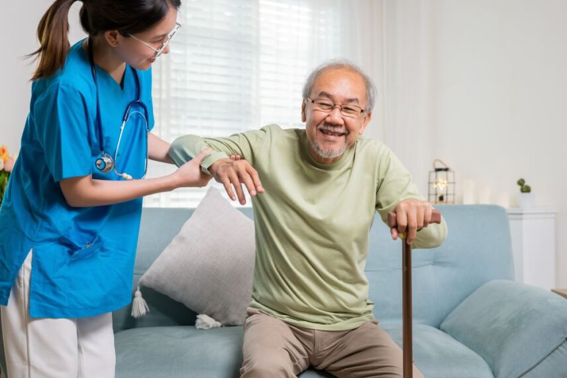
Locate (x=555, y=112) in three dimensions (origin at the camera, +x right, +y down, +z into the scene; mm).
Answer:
(1554, -436, 3316)

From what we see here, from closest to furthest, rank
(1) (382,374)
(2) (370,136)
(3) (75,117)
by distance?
(3) (75,117) → (1) (382,374) → (2) (370,136)

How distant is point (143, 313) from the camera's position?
221 centimetres

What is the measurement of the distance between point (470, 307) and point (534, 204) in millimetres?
1452

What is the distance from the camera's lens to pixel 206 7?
11.3ft

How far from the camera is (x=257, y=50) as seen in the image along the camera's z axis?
360cm

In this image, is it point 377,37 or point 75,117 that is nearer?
point 75,117

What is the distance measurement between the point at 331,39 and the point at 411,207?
2807 mm

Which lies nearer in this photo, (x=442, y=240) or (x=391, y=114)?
(x=442, y=240)

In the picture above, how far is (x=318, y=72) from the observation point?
6.00ft

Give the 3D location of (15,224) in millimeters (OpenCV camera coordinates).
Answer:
(-587, 77, 1269)

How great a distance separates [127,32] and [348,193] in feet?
2.77

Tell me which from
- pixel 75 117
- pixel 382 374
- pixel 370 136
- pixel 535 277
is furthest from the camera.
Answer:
pixel 370 136

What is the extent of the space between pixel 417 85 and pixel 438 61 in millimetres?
234

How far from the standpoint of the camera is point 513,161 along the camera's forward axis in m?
3.52

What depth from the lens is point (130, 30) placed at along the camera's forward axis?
1245 mm

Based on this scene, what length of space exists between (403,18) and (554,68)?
1.11m

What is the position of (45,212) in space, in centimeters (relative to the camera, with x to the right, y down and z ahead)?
(-51, 5, 125)

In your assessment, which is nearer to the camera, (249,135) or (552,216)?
(249,135)

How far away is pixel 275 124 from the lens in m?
1.93

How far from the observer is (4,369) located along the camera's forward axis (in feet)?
5.67

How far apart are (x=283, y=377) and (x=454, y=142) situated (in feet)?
9.06

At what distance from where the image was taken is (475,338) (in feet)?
6.57
